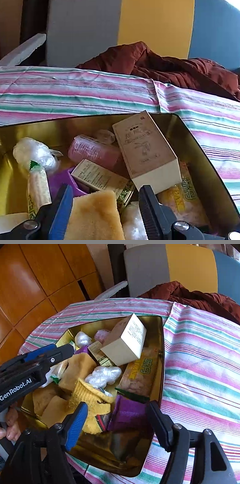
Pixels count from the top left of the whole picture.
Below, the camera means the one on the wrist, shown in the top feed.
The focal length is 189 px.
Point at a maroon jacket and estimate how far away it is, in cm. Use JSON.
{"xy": [168, 66], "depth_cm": 56.3}
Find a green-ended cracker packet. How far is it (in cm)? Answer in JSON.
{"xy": [37, 189], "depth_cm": 17.0}
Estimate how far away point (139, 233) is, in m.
0.16
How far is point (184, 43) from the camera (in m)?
0.82
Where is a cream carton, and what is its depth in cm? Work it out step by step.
Position in the image: (146, 152)
Opposite edges: (124, 161), (169, 145)
Size in the image = √((169 − 124)² + (161 − 145)²) = 48 px
Actual size ≈ 5.1 cm
Distance from the camera = focal length × actual size ÷ size in the image = 189 × 5.1 ÷ 48 = 20.1 cm
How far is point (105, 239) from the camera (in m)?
0.15
